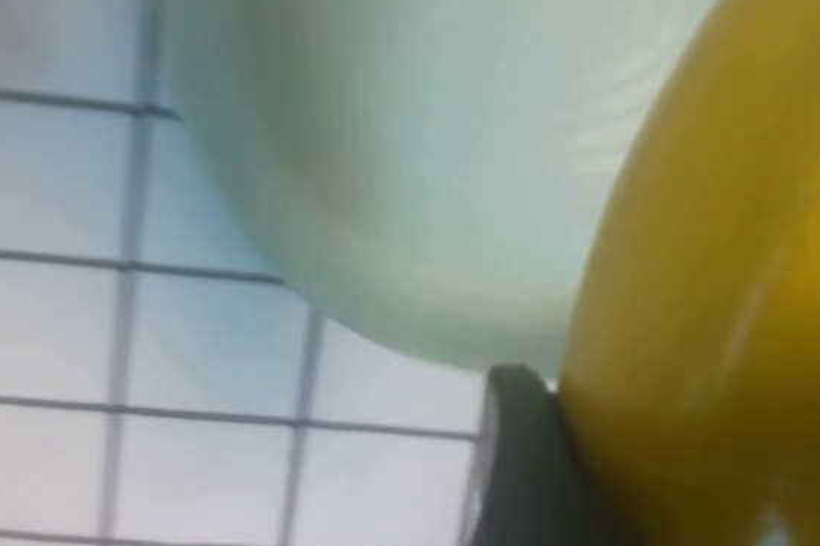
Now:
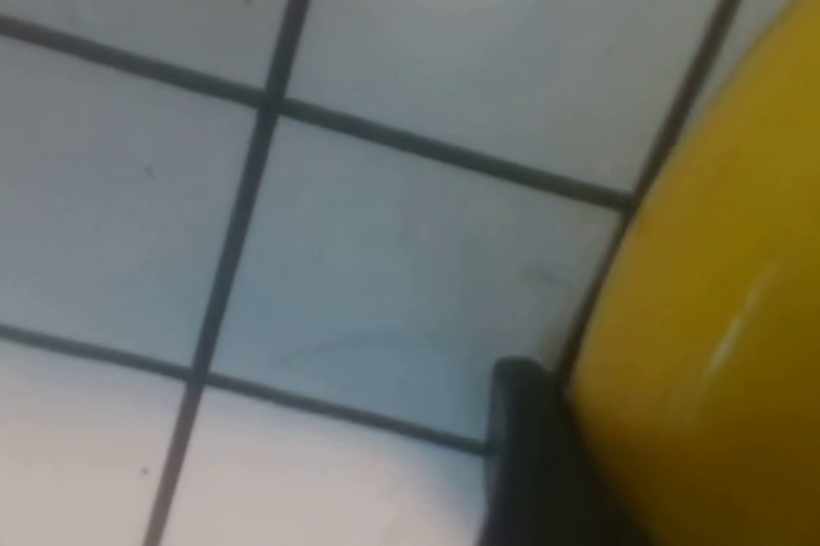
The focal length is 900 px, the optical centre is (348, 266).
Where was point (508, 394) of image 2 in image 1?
on the gripper
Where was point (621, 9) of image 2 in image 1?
out of view
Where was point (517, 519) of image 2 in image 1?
on the gripper
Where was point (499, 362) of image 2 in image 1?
on the gripper
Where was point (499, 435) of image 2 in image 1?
on the gripper
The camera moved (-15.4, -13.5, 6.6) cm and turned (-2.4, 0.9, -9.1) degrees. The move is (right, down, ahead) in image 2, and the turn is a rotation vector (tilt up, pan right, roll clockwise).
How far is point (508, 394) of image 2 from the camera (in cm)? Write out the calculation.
In image 1: it moves with the camera, so can't triangulate
Estimated depth ≈ 10.5 cm
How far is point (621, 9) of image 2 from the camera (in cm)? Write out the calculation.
In image 1: out of view, so can't triangulate
Estimated depth ≈ 11.0 cm
